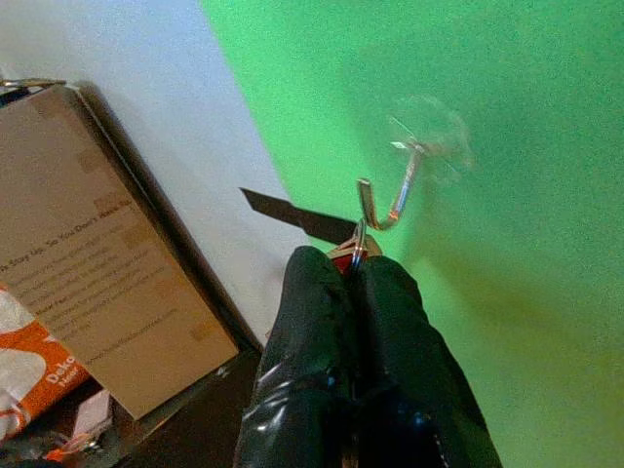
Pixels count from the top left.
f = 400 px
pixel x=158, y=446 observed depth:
52.6 centimeters
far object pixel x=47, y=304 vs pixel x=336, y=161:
Pixel x=47, y=304
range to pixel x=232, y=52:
16.0 centimeters
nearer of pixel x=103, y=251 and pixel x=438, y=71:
Pixel x=438, y=71
